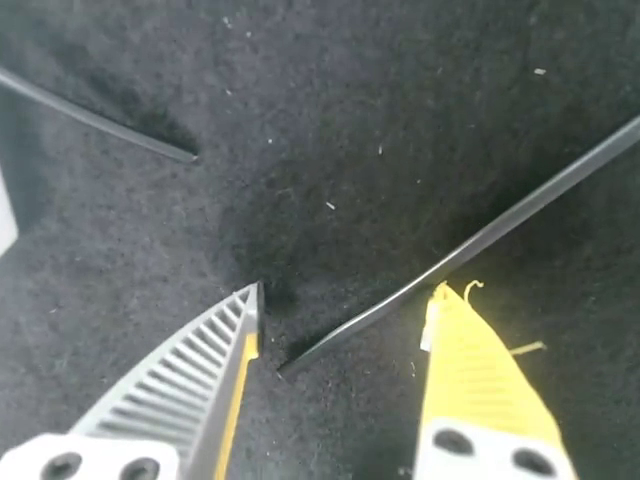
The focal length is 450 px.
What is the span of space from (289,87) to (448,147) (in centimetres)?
4.0

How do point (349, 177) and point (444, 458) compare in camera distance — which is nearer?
point (444, 458)

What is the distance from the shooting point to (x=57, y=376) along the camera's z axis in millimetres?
128

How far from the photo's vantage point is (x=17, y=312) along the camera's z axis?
0.12 m

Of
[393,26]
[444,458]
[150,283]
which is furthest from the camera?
[150,283]

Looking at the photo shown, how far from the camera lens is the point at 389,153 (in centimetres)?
10.8

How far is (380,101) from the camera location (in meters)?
0.10

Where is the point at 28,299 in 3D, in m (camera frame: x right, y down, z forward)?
(-0.073, 0.017, 0.119)

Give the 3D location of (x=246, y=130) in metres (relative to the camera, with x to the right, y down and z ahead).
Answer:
(-0.014, -0.024, 0.104)

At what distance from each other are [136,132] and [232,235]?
32mm

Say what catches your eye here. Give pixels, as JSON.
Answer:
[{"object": "black cable", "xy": [470, 245]}]

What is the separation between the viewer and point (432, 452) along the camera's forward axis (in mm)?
71

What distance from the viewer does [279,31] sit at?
0.317 ft

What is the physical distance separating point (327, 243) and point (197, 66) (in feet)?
0.17

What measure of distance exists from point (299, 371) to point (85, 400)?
0.06 meters

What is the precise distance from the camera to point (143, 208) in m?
0.11

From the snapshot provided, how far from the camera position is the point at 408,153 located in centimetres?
10.8

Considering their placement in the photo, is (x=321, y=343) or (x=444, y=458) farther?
(x=321, y=343)
